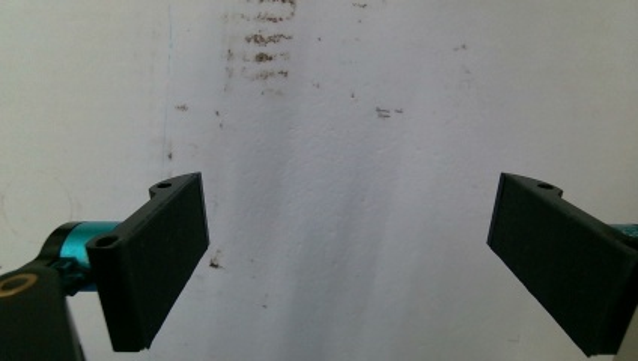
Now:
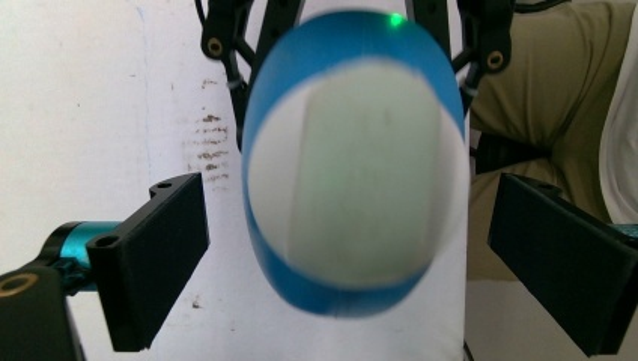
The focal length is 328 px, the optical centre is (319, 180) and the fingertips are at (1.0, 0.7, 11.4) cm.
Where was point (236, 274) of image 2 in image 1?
[280, 225]
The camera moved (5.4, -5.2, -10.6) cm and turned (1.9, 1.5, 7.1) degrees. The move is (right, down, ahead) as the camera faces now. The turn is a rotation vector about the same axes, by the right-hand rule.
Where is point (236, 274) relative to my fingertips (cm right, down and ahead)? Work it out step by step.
Same point in image 1: (280, 225)
Lens distortion: small
With the camera's turn undone = (280, 225) rotated by (-1.9, -1.5, -7.1) degrees = (278, 241)
Parallax in x = 278 - 236 = 42 px
Pixels from centre = 278 - 319 = -41 px
Depth = (focal length * move right - pixels from centre * move ahead) / parallax = (328 * 5.4 - (-41) * (-10.6)) / 42 = (1771.2 - 434.6) / 42 = 1336.6 / 42 = 31.8 cm
Right of the camera = (x - centre x) * depth / focal length = (236 - 319) * 31.8 / 328 = -8.0 cm
Down from the camera = (y - centre y) * depth / focal length = (274 - 180) * 31.8 / 328 = 9.1 cm
Offset = (right, down, depth) - fingertips = (-8.0, 9.1, 31.8) - (1.0, 0.7, 11.4) = (-9.0, 8.4, 20.4) cm
Would closing now pinch that exact spot? no
